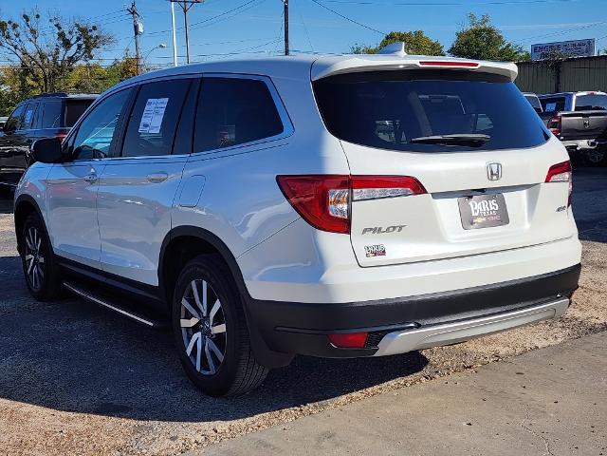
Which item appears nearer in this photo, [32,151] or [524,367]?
[524,367]

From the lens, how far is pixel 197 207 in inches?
149

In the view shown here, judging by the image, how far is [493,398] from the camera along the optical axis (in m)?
3.89

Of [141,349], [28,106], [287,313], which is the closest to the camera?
[287,313]

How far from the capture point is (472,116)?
369 centimetres

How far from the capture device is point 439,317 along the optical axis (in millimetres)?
3326

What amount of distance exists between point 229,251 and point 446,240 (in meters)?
1.06

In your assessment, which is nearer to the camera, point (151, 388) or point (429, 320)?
point (429, 320)

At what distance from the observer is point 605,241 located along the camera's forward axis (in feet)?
26.7

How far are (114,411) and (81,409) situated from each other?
0.19m

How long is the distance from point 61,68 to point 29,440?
5239cm

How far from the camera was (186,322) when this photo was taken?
4043mm

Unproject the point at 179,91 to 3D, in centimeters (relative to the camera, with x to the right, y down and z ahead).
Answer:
(-76, -84, 439)

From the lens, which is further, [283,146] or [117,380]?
[117,380]

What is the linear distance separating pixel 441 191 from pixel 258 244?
0.90 meters

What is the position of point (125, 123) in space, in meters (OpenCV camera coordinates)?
(-1.21, -0.71, 4.84)

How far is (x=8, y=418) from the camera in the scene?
147 inches

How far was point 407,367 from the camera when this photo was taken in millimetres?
4348

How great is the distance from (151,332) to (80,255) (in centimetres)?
80

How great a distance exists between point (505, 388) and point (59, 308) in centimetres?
368

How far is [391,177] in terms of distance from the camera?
3.23 meters

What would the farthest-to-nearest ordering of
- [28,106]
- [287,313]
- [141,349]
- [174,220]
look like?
[28,106], [141,349], [174,220], [287,313]

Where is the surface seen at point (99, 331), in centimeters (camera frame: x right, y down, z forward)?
(-149, 75, 521)
